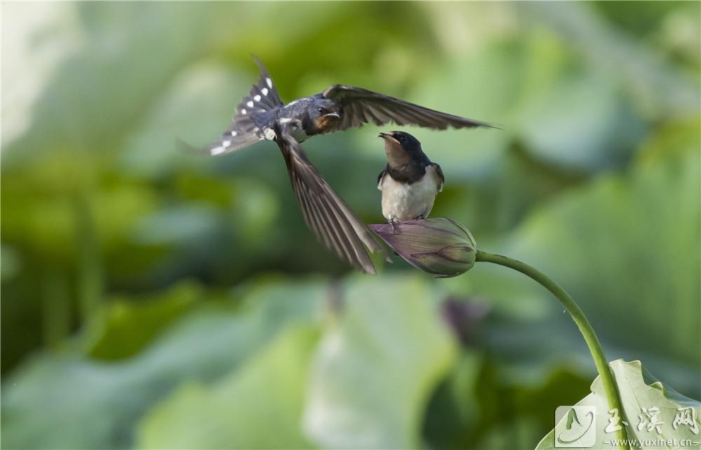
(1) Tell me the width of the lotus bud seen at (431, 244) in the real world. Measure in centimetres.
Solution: 4.1cm
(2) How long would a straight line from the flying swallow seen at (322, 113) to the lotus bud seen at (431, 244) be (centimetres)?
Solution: 13.0cm
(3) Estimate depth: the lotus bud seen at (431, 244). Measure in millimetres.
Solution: 1122mm
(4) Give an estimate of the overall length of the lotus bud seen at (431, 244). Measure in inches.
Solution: 3.2in
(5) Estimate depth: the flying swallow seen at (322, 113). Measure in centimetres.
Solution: 110.4cm
